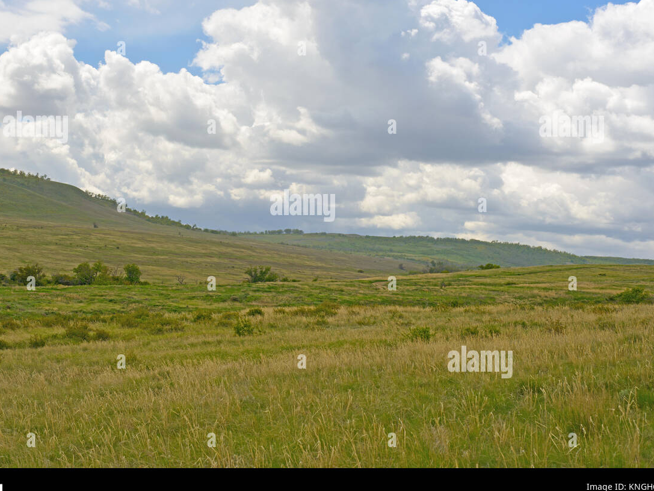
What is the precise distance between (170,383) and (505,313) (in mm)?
26061

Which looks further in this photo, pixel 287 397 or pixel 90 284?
pixel 90 284

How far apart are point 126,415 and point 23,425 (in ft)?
6.57

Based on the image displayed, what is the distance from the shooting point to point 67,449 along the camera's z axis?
7.40m

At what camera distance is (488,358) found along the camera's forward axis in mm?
11216

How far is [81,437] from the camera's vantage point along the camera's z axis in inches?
312

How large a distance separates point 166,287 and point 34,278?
74.7 ft

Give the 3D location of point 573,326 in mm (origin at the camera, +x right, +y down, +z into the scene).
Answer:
(9703, 3203, 19370)

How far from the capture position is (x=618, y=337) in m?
13.7

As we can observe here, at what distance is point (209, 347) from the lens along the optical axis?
2117 cm

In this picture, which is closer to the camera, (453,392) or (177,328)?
(453,392)

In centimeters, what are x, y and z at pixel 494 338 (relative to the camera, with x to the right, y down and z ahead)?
(571, 316, 1661)

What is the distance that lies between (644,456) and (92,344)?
23.7 metres

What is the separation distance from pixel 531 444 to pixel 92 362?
17037 mm

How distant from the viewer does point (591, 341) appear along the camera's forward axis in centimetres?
1296

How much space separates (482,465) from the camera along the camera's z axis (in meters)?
5.77

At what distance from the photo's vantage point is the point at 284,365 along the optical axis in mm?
12830

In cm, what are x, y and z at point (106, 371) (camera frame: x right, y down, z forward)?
(-713, 407, 1508)

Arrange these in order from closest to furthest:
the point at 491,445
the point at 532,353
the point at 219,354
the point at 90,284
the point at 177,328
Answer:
the point at 491,445 < the point at 532,353 < the point at 219,354 < the point at 177,328 < the point at 90,284

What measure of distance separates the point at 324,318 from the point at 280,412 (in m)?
24.4

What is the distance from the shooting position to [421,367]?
11.3 meters

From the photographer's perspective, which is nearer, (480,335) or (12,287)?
(480,335)

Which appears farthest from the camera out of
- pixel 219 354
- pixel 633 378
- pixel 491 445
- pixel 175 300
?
pixel 175 300
